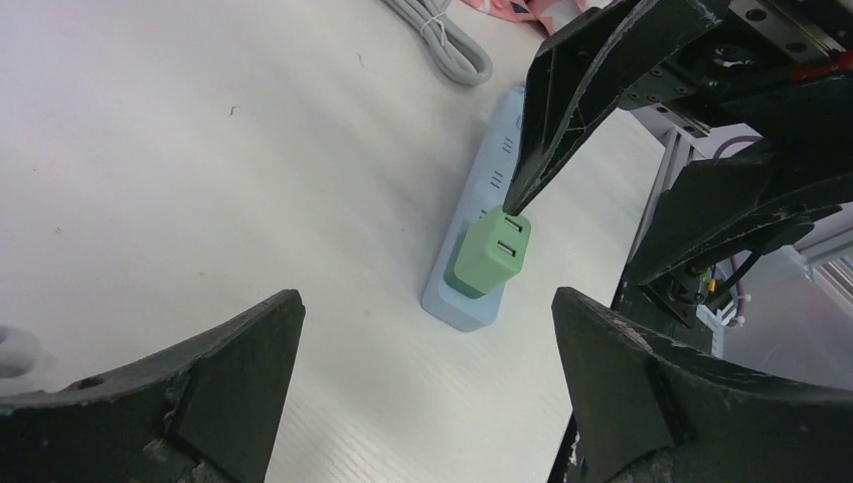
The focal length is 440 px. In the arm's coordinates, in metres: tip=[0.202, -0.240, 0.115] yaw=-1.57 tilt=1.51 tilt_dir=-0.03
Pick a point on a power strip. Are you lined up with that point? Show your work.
Power strip: at (469, 314)
Spot straight below the gripper: (336, 385)
Error right in the picture ≈ 0.069 m
Error up in the picture ≈ 0.045 m
Picture right, in the arm's axes = (cos(yaw), sin(yaw)) = (cos(-1.57), sin(-1.57)) = (0.001, -1.000)
Picture up, in the arm's axes = (-sin(yaw), cos(yaw)) = (1.000, 0.001)
Move = error right × picture right + error up × picture up = 0.069 × (0.001, -1.000) + 0.045 × (1.000, 0.001) = (0.045, -0.069) m
Target = tip + move = (0.202, -0.240) + (0.045, -0.069) = (0.247, -0.309) m
Length of the move = √(0.045² + (-0.069)²) = 0.082 m
Lined up (within 0.02 m)? 0.082 ≥ 0.02, so no
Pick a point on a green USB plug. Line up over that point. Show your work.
Green USB plug: at (487, 261)
Spot straight below the gripper: (336, 385)
Error right in the picture ≈ 0.057 m
Error up in the picture ≈ 0.056 m
Picture right, in the arm's axes = (cos(yaw), sin(yaw)) = (cos(-1.57), sin(-1.57)) = (0.001, -1.000)
Picture up, in the arm's axes = (-sin(yaw), cos(yaw)) = (1.000, 0.001)
Move = error right × picture right + error up × picture up = 0.057 × (0.001, -1.000) + 0.056 × (1.000, 0.001) = (0.056, -0.057) m
Target = tip + move = (0.202, -0.240) + (0.056, -0.057) = (0.258, -0.297) m
Length of the move = √(0.056² + (-0.057)²) = 0.080 m
Lined up already (within 0.02 m)? 0.080 ≥ 0.02, so no
